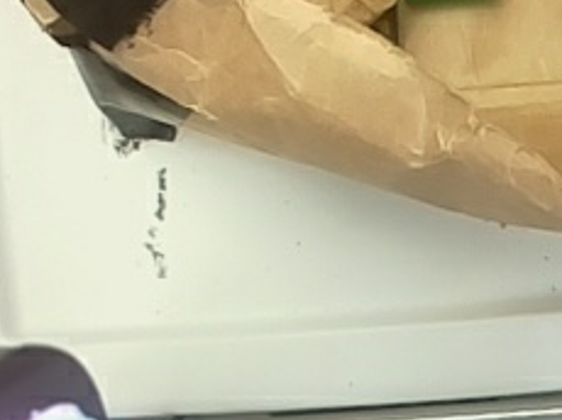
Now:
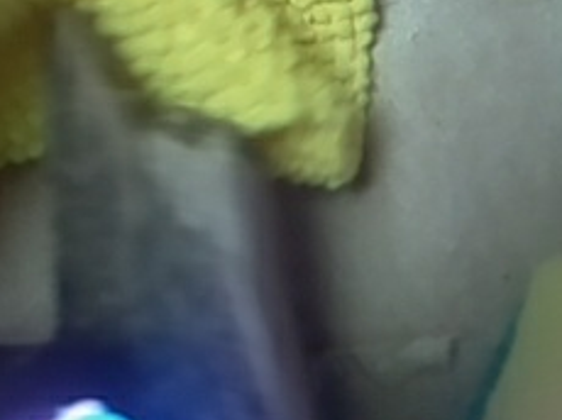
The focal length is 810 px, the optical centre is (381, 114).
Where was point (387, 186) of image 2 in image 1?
out of view
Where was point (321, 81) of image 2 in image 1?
out of view
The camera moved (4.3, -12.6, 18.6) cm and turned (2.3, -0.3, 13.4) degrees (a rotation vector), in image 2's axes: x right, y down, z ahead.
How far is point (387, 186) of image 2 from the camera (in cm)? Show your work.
In image 1: out of view, so can't triangulate
Estimated depth ≈ 7.5 cm
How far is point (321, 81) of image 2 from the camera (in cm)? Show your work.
In image 1: out of view, so can't triangulate
Estimated depth ≈ 7.0 cm
